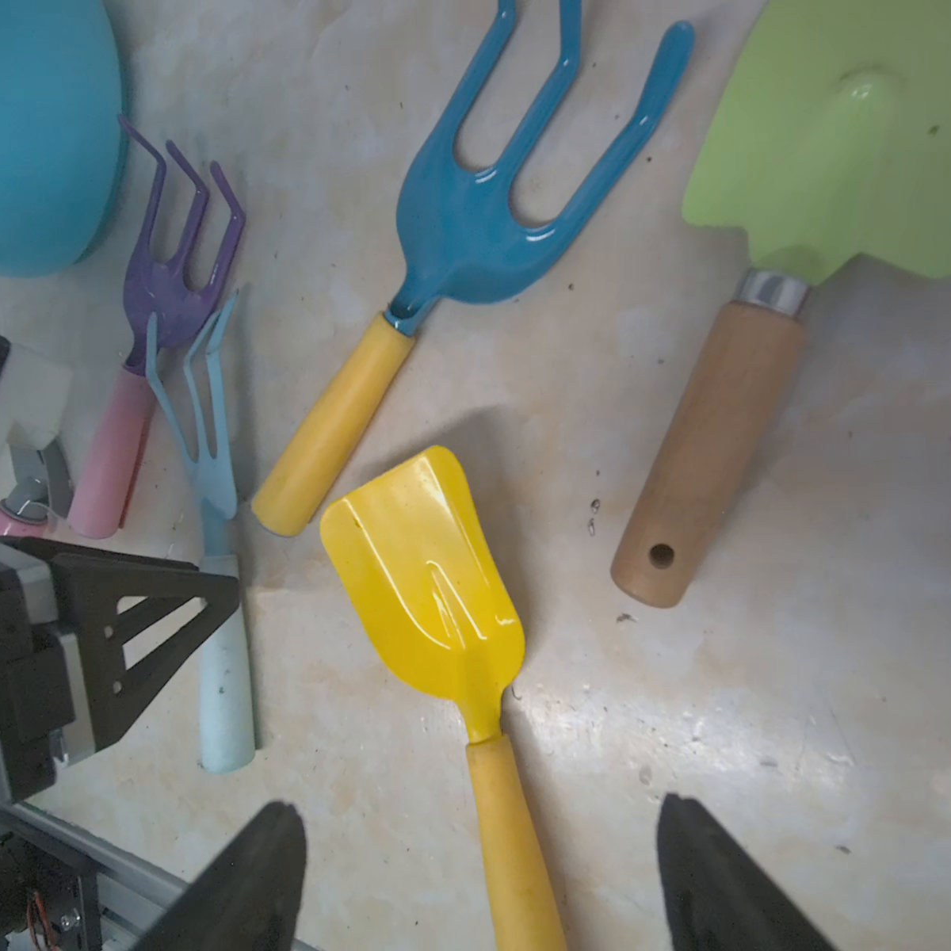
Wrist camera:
Where's the blue fork @ (x=474, y=255) relative to you, gripper frame, all three ways? In m, please. Use a full sentence. -> Relative to the jaws and in their own frame, the blue fork @ (x=474, y=255) is 0.004 m left, 0.077 m up and 0.139 m forward.
Where does the yellow shovel @ (x=406, y=543) sit laterally compared with the fingertips? In m, please. Use a full sentence. -> The side offset from the fingertips to the yellow shovel @ (x=406, y=543) works out to 0.030 m left.
Advance the TCP 0.3 m along its approach direction: would it remain short of the yellow shovel @ (x=406, y=543)? -> nope
